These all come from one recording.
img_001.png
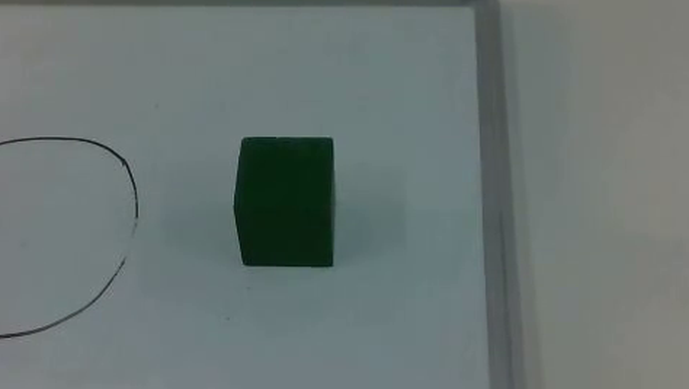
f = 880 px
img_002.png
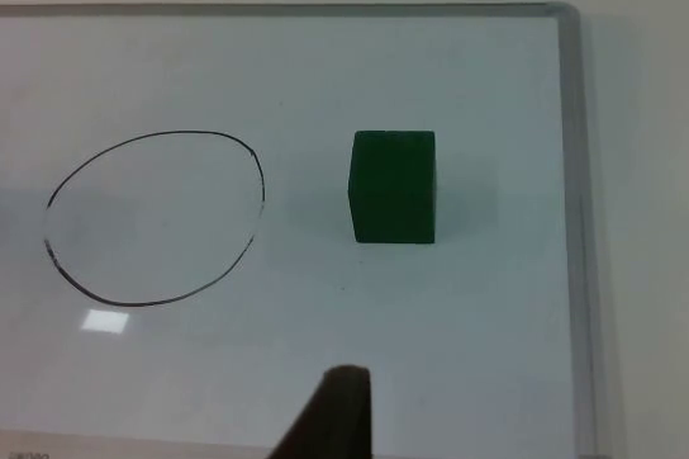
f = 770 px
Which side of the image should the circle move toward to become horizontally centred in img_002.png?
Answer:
right
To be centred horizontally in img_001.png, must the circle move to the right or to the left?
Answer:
right
